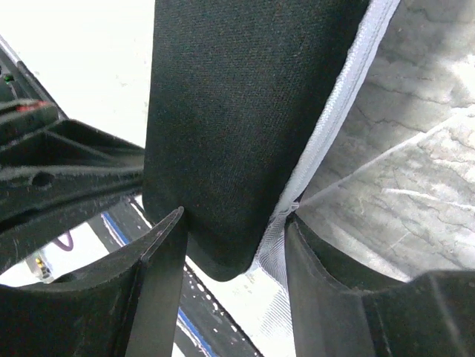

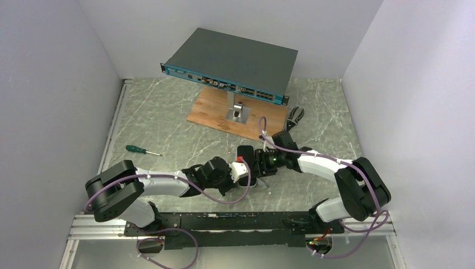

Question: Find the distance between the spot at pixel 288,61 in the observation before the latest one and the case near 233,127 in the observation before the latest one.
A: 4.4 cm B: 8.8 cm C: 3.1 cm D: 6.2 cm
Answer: C

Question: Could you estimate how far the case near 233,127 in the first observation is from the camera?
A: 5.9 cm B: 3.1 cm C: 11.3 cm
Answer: C

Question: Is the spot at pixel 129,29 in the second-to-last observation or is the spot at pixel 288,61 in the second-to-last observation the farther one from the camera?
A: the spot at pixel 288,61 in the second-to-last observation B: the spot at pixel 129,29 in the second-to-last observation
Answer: B

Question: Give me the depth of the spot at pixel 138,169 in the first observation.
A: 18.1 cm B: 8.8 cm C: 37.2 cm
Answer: A

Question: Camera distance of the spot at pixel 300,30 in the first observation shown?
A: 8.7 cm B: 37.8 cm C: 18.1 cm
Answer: A

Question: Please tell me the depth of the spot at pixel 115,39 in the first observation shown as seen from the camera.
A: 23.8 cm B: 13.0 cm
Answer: A

